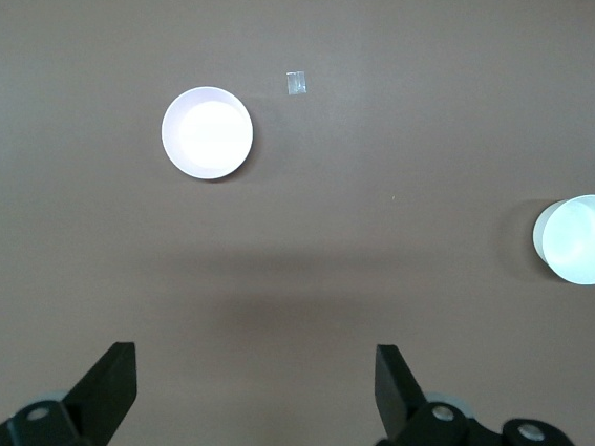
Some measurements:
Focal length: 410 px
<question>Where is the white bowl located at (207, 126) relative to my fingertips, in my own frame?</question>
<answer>Left by 9.6 cm; up by 12.6 cm; forward by 41.0 cm.</answer>
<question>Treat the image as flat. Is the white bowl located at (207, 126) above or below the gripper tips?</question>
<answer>Above.</answer>
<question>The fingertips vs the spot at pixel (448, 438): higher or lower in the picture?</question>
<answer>Higher.</answer>
